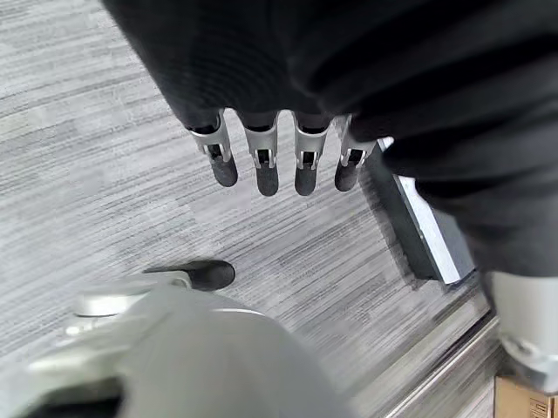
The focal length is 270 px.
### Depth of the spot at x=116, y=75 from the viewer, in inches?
21.4 inches

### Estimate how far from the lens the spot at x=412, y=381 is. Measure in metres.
0.556 metres

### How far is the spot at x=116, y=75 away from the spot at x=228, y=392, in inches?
25.9 inches

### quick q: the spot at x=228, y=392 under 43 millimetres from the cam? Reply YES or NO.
NO

